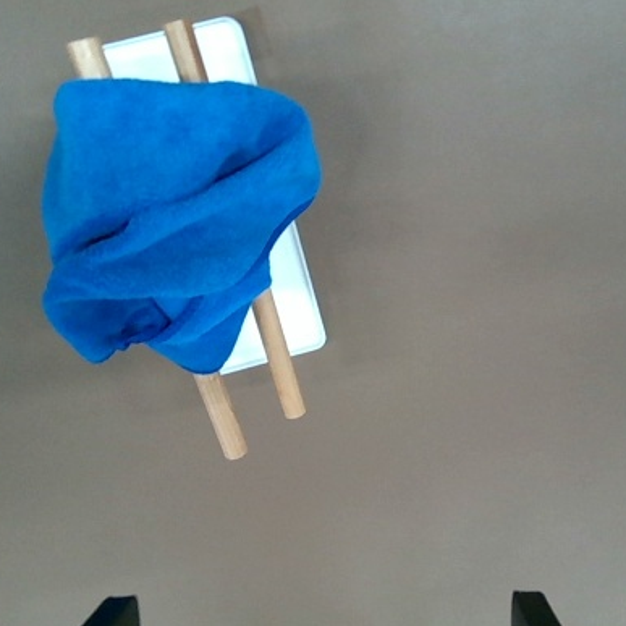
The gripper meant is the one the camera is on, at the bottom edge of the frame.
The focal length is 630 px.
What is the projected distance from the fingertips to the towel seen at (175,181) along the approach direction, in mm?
Close to 131 millimetres.
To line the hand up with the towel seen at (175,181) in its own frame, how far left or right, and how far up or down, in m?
The gripper should go 0.078 metres left and 0.135 metres up.
